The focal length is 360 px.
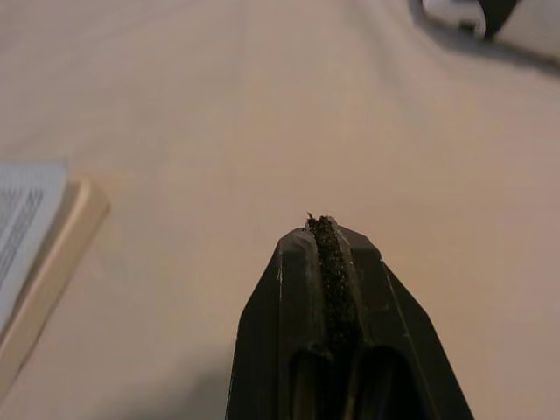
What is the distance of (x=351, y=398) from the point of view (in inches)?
2.46

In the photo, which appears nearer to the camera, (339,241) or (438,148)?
(339,241)

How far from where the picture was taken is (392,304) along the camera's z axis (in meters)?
0.066

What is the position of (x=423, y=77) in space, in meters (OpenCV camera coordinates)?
(0.108, -0.097, 0.264)

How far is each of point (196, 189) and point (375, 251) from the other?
0.500ft

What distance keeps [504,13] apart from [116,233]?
29.1cm

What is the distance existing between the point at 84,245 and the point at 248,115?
0.441ft

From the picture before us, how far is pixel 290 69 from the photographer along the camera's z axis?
289mm

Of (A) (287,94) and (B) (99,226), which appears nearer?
(B) (99,226)

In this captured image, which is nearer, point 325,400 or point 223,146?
point 325,400

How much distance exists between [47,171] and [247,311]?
0.704 ft

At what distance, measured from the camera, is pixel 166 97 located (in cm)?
27.8

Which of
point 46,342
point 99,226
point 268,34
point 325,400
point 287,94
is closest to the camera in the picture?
point 325,400

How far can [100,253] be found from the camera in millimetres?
187

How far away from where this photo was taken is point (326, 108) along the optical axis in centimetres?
25.2

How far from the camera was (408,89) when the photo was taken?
0.257 metres

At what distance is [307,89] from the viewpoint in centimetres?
26.9

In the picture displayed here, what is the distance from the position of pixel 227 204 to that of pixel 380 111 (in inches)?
4.90

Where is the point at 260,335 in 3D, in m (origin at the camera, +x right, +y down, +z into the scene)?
(-0.003, 0.022, 0.063)

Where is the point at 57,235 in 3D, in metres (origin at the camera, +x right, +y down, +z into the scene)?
(-0.120, 0.015, 0.197)

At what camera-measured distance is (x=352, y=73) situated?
0.908ft

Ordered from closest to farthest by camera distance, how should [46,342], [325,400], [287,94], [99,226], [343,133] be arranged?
[325,400], [46,342], [99,226], [343,133], [287,94]

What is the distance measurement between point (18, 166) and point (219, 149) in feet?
0.423
